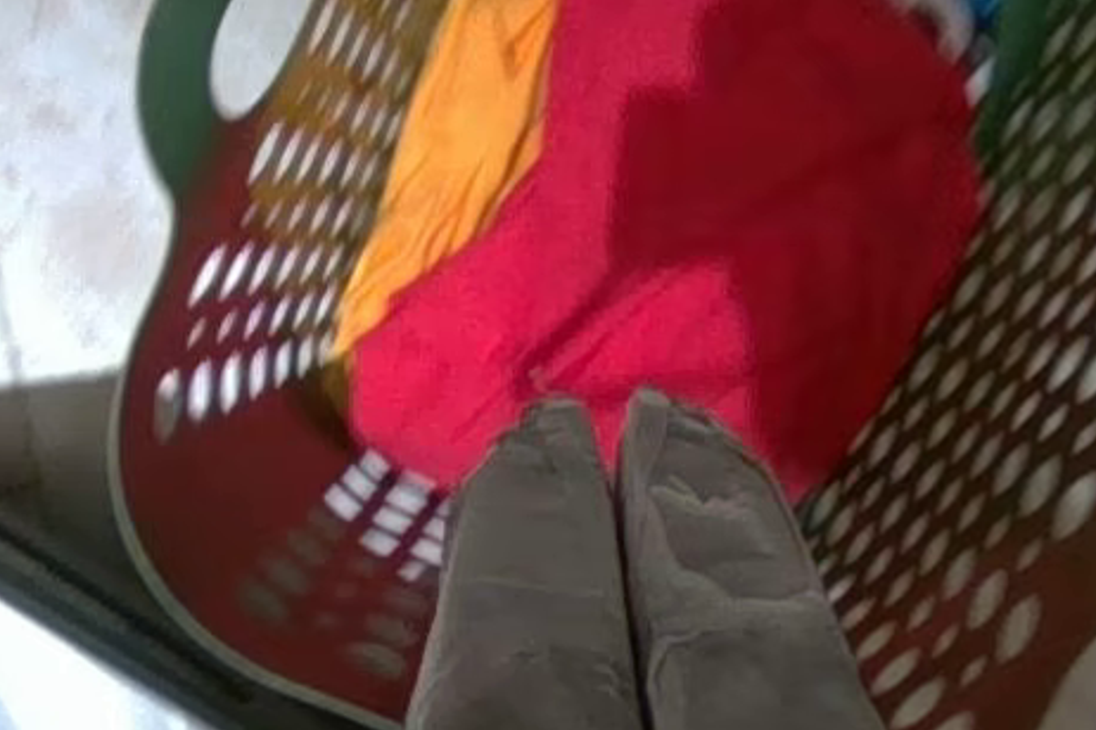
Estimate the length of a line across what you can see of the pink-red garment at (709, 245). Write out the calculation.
Physical span ~ 17.5 cm
Endpoints: (539, 156), (909, 349)
Apparent span = sqrt((909 - 539)**2 + (349 - 156)**2) = 417 px
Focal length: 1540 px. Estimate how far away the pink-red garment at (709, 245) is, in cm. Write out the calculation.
Depth = focal length * physical span / apparent span = 1540 * 17.5 / 417 = 64.6 cm
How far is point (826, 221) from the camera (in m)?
0.597
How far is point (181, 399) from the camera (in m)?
0.475
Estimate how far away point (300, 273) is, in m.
0.571
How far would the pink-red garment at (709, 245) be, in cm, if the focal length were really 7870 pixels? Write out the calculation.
Depth = focal length * physical span / apparent span = 7870 * 17.5 / 417 = 330.3 cm
